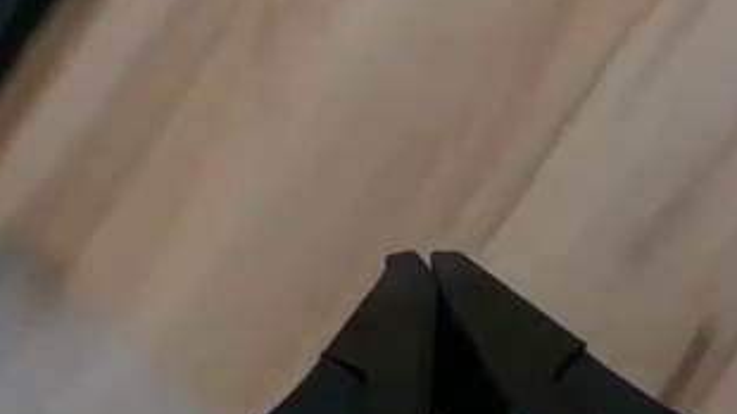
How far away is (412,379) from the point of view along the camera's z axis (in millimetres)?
71

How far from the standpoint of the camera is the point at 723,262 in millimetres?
210

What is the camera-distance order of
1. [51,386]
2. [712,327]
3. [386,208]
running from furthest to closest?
[51,386] → [386,208] → [712,327]

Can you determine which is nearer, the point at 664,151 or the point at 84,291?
the point at 664,151

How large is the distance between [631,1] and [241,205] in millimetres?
135

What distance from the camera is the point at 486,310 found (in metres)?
0.086

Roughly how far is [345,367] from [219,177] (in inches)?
7.34

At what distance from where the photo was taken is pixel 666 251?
214mm

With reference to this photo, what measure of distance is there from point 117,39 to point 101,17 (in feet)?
0.038

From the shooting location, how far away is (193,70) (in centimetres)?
25.9

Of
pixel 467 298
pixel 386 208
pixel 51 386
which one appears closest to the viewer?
pixel 467 298

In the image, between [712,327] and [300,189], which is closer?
[712,327]

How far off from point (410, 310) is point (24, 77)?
0.239 m

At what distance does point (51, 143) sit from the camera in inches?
10.61

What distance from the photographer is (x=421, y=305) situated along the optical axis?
0.088 metres

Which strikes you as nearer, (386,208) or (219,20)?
(386,208)

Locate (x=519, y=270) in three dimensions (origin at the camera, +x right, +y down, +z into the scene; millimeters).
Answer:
(43, 18, 224)

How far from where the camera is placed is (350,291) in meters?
0.235

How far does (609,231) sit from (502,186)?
32 mm

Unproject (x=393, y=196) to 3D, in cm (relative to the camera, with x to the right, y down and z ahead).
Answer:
(0.7, -0.4, 23.6)

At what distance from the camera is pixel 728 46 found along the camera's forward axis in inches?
8.53

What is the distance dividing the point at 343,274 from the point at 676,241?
0.313ft

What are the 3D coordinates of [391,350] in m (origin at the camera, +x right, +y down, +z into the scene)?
(0.002, 0.014, 0.076)
